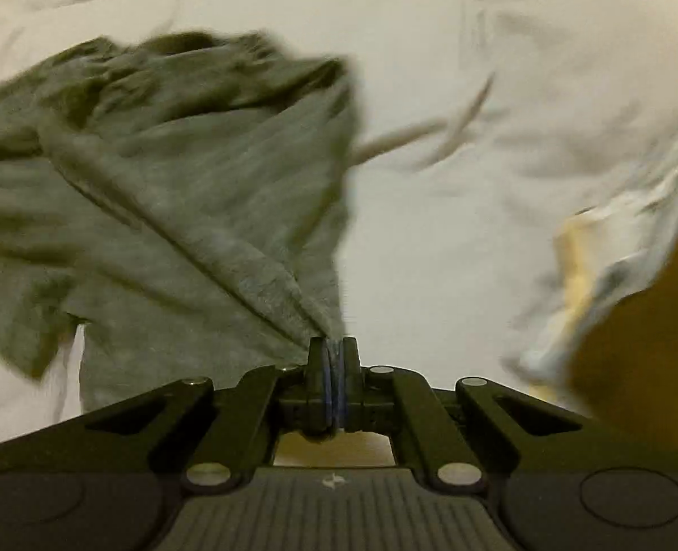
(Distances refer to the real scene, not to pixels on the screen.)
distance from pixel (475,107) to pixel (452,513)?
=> about 26.7 centimeters
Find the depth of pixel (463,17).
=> about 27.5 centimeters
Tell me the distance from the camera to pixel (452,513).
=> about 5.0 centimeters
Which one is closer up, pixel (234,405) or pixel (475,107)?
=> pixel (234,405)
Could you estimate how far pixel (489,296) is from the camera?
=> about 22.0 centimeters
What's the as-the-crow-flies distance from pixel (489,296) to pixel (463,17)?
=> about 22.2 centimeters
